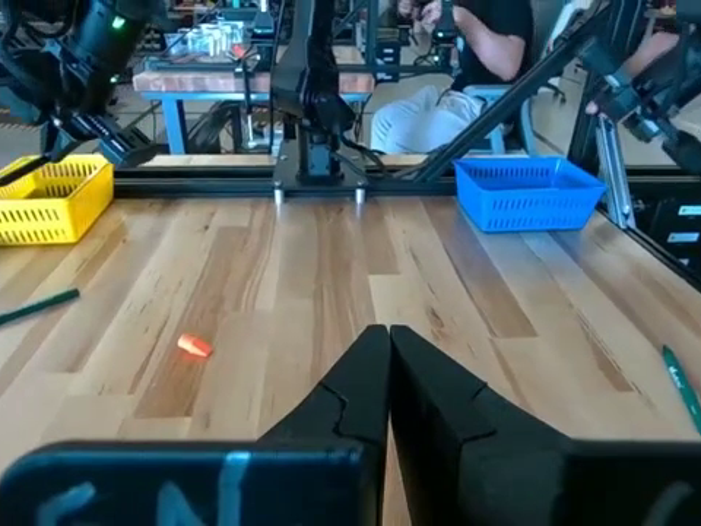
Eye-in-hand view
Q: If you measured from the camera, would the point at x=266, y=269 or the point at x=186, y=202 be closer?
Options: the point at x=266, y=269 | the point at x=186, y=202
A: the point at x=266, y=269
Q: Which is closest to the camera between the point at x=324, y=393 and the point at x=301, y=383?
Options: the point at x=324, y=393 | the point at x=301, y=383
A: the point at x=324, y=393
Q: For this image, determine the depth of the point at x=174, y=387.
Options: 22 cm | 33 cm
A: 33 cm
